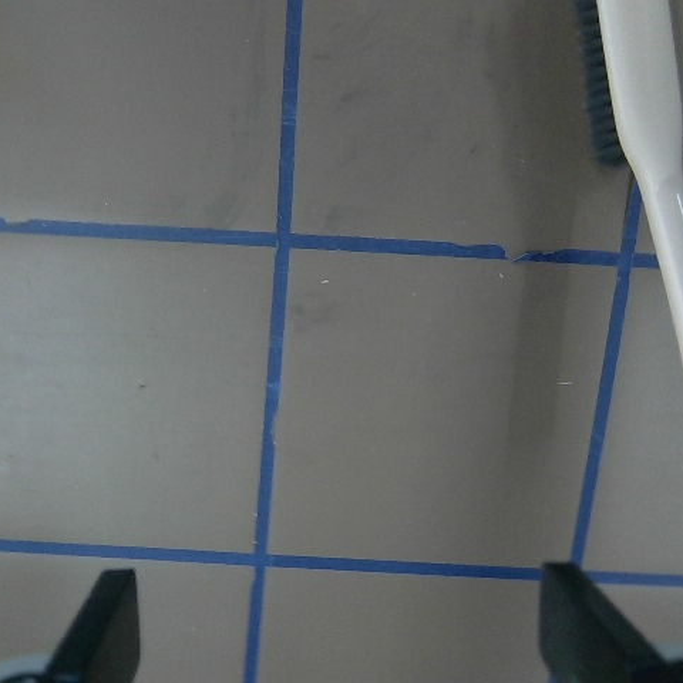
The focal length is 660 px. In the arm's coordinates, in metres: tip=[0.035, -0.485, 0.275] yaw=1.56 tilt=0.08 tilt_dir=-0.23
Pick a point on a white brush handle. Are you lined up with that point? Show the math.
White brush handle: at (639, 46)
Where the gripper would land: (314, 357)
Gap right in the picture ≈ 0.165 m
Gap up in the picture ≈ 0.171 m
Picture right, in the arm's axes = (cos(yaw), sin(yaw)) = (cos(1.56), sin(1.56)) = (0.011, 1.000)
Picture up, in the arm's axes = (-sin(yaw), cos(yaw)) = (-1.000, 0.011)
Move = gap right × picture right + gap up × picture up = 0.165 × (0.011, 1.000) + 0.171 × (-1.000, 0.011) = (-0.169, 0.167) m
New position = tip + move = (0.035, -0.485) + (-0.169, 0.167) = (-0.134, -0.318) m
Length of the move = √((-0.169)² + 0.167²) = 0.238 m
Lined up (within 0.02 m)? 0.238 ≥ 0.02, so no
